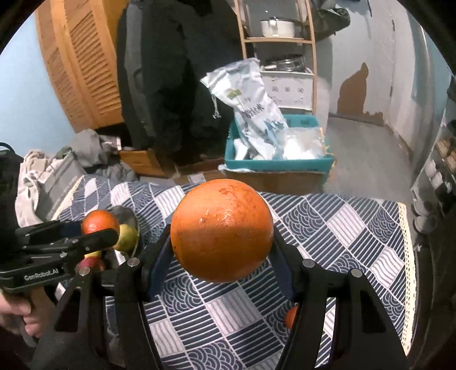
Prompt: Is the biggest orange @ [222, 226] more than 90 mm in width?
Response: no

Prompt: What's the range from the camera to the biggest orange @ [222, 226]?
Response: 82 mm

Prompt: Depth of the teal bin from the viewer?
Response: 476 mm

